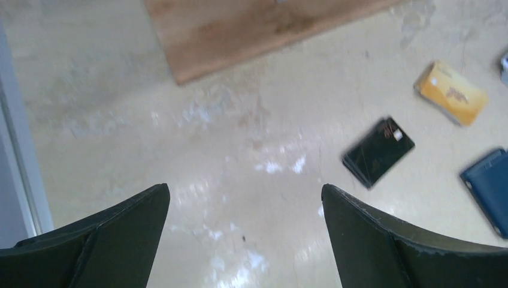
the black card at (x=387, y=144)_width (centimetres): 5.4
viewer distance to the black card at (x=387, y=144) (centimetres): 35.0
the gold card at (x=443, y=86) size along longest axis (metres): 0.094
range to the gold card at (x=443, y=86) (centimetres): 36.5
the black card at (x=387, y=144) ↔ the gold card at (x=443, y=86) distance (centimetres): 12.2
